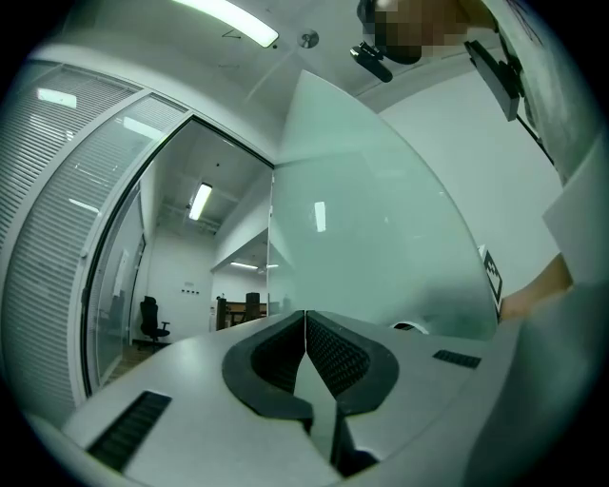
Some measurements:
Operator: What's the range from the camera to the spot at pixel column 235, row 236? Round it. Answer in a sentence.
Robot: The camera is separated from the spot at pixel column 235, row 236 by 2.6 m.
Operator: Which is closest to the camera between the spot at pixel column 226, row 249 and the spot at pixel column 274, row 146? Answer in a sentence.
Robot: Of the spot at pixel column 226, row 249 and the spot at pixel column 274, row 146, nearest the camera position is the spot at pixel column 274, row 146.
Operator: What's the distance from my viewpoint to the spot at pixel column 219, row 182? Round it. Answer in a sentence.
Robot: The estimated depth of the spot at pixel column 219, row 182 from the camera is 2.6 m.
Operator: From where this photo was taken, how far away is the spot at pixel column 229, row 204? Round it. Answer in a sentence.
Robot: From the viewpoint of this photo, the spot at pixel column 229, row 204 is 3.1 m away.
Operator: Is the spot at pixel column 212, row 159 nearer to the camera than the spot at pixel column 195, row 137, or the other way round? Answer in a sentence.
Robot: Comparing the spot at pixel column 195, row 137 and the spot at pixel column 212, row 159, the smaller distance from the camera belongs to the spot at pixel column 195, row 137.
Operator: How far off is the spot at pixel column 219, row 182 from the spot at pixel column 212, row 159? Round it. Answer in a sentence.
Robot: Taking depth into account, the spot at pixel column 212, row 159 and the spot at pixel column 219, row 182 are 0.5 m apart.
